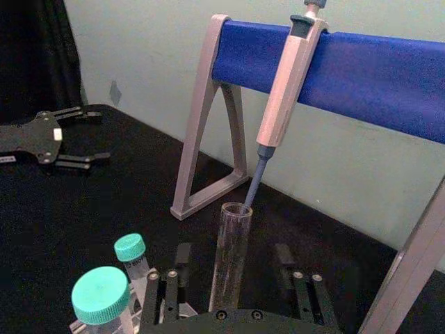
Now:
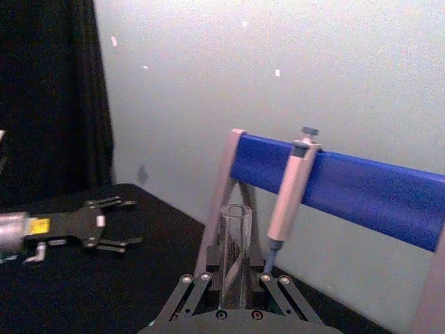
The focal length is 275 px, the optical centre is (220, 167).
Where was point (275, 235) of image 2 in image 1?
[266, 140]
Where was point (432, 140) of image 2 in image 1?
out of view
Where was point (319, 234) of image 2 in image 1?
[311, 147]
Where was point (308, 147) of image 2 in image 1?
[312, 23]
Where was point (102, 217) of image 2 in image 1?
[60, 130]
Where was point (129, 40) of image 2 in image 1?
out of view
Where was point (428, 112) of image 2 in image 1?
out of view
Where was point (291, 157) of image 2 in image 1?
[290, 38]
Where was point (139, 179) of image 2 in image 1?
[112, 98]
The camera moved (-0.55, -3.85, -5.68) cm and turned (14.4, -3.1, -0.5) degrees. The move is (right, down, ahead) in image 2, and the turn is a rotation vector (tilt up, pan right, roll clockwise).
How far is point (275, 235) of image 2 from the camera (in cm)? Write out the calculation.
In image 1: (266, 140)
Lens distortion: small
With the camera's turn undone = (266, 140) rotated by (-14.4, 3.1, 0.5) degrees = (282, 210)
Parallax in y = 210 - 235 = -25 px
Pixels from centre = 210 - 167 = 43 px
Depth = (focal length * move down - pixels from centre * move ahead) / parallax = (275 * (-3.85) - 43 * (-5.68)) / (-25) = (-1058.75 - (-244.24)) / (-25) = -814.51 / (-25) = 32.6 cm
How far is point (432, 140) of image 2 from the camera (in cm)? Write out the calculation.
In image 1: out of view, so can't triangulate
Depth: about 33.0 cm
